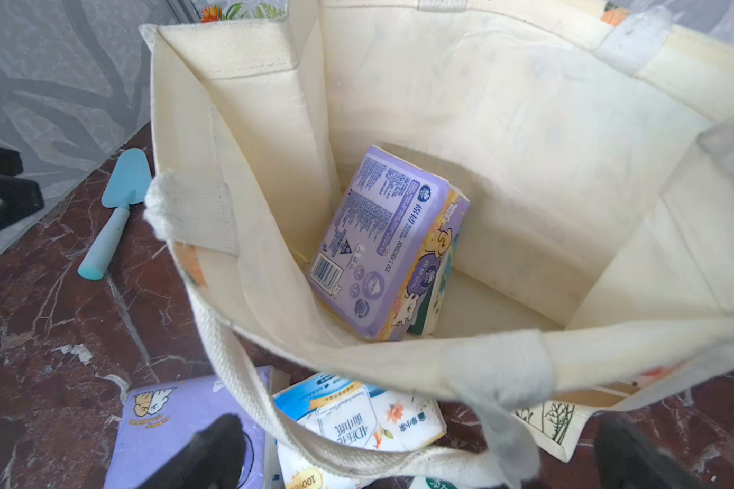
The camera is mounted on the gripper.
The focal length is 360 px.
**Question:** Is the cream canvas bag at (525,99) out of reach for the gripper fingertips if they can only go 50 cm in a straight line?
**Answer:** no

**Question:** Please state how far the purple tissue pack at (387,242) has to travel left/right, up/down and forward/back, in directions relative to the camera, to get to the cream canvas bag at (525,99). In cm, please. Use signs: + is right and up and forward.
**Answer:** (11.4, 11.1, -0.2)

